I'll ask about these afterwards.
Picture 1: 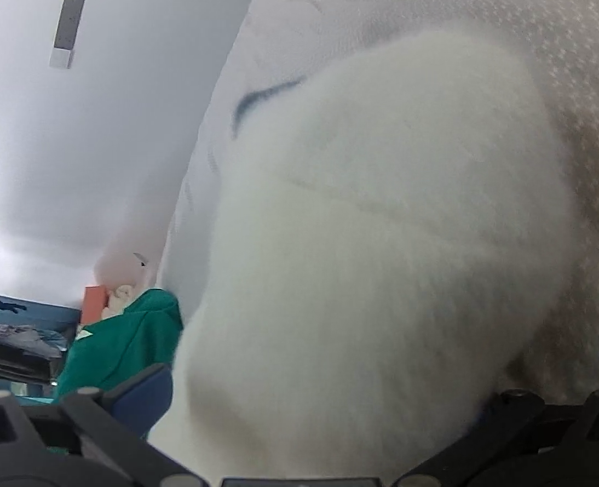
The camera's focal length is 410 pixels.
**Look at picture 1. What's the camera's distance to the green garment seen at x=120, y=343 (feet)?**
I'd estimate 2 ft.

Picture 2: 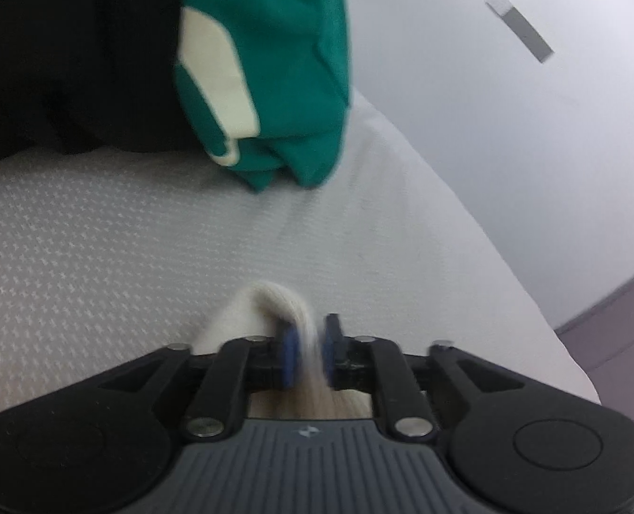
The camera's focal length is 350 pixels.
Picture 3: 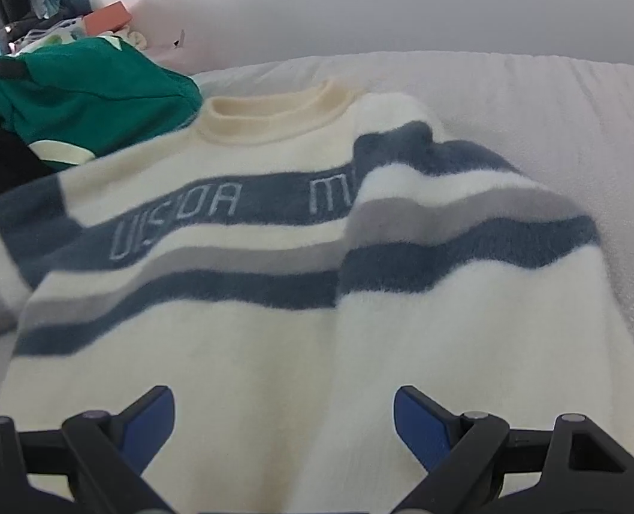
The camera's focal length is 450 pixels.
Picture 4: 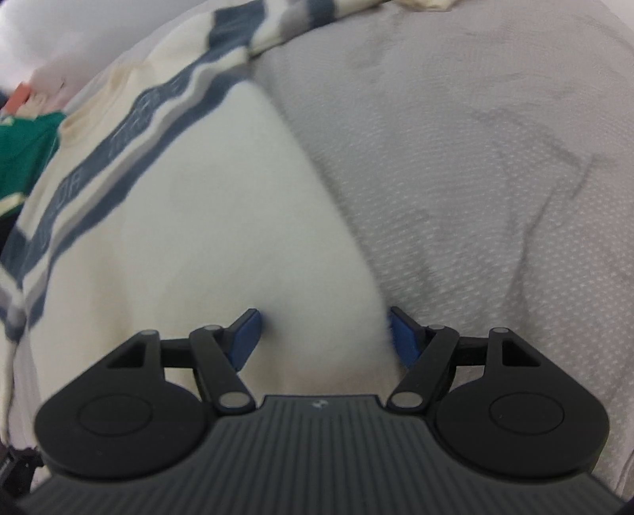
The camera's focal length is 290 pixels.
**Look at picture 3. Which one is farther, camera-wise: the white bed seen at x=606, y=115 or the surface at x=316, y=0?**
That's the surface at x=316, y=0.

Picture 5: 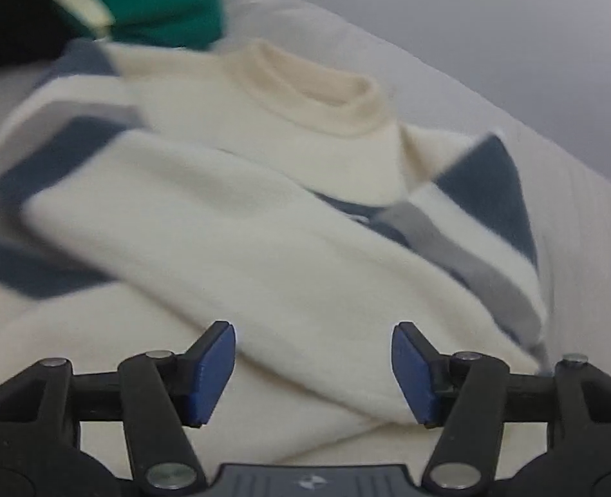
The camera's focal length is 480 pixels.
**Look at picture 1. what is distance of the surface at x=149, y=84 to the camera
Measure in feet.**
Depth: 5 ft.

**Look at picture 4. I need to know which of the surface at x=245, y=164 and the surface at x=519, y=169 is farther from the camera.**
The surface at x=245, y=164 is the farther one.

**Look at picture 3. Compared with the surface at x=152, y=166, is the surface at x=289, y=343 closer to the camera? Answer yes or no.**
Yes

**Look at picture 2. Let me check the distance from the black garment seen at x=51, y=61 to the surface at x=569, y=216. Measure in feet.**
The distance is about 6 ft.

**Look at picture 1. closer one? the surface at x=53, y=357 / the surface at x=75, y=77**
The surface at x=75, y=77, by the look of it.

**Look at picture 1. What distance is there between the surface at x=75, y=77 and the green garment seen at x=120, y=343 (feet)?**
Estimated: 4 ft.

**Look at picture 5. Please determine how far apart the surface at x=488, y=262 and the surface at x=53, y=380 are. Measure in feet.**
About 1 ft apart.

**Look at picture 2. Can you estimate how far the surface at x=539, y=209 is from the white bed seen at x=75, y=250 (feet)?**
About 5 ft apart.

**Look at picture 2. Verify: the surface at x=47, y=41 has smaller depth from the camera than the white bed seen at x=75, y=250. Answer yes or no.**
Yes

